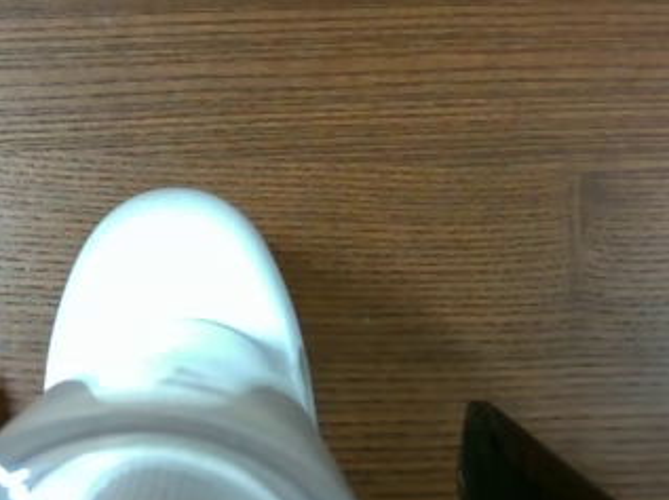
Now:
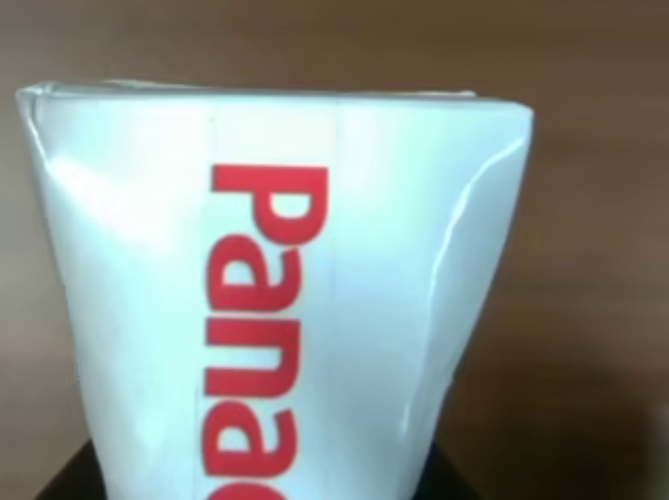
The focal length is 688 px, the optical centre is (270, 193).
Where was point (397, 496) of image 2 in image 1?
on the gripper
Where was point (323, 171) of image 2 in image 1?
moved
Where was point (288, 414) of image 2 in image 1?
moved
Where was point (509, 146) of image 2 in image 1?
moved
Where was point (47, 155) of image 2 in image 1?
moved
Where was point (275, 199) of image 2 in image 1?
moved
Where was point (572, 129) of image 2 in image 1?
[470, 152]
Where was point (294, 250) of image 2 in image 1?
moved
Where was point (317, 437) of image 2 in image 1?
moved
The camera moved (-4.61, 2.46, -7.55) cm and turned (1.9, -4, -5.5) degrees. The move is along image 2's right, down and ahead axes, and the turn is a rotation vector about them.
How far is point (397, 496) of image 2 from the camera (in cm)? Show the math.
Same point in image 1: it moves with the camera, so can't triangulate
Estimated depth ≈ 6.9 cm
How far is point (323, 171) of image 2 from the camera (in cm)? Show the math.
Same point in image 1: it moved, so can't triangulate
Estimated depth ≈ 6.9 cm
